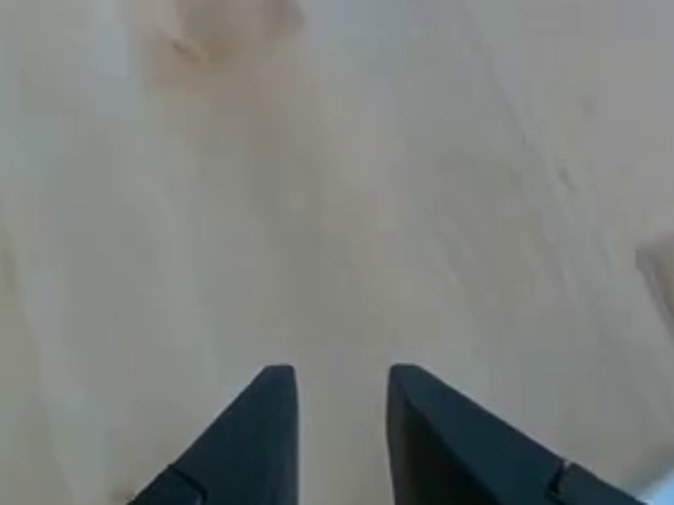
Q: Is the spot at [66, 152] nearer to the point the photo was taken from than the spot at [615, 316]? Write 1 for yes and 0 for no.
A: 0
Q: Distance, the spot at [66, 152] to the spot at [157, 400] in cm? Roughly is fine. Don't use digits.
A: Seven centimetres
Q: In this picture, how far from the camera is the spot at [350, 176] in cm? Roughly is fine. Don't use digits.
A: Eighteen centimetres
Q: Who's farther from the camera here, the spot at [422, 422] or the spot at [627, 277]?
A: The spot at [627, 277]
Q: does the camera sit more than 8 centimetres from the spot at [157, 400]
Write 1 for yes and 0 for no.
A: 1
Q: Between the spot at [627, 277] and the spot at [87, 239], what's the distance in cm? Roughly is fine. Don't use digits.
A: Twelve centimetres
Q: Work out how far the spot at [87, 239] is from the camera's viewpoint. Report lengths in cm. Roughly is fine. Don't use digits.
A: Eighteen centimetres
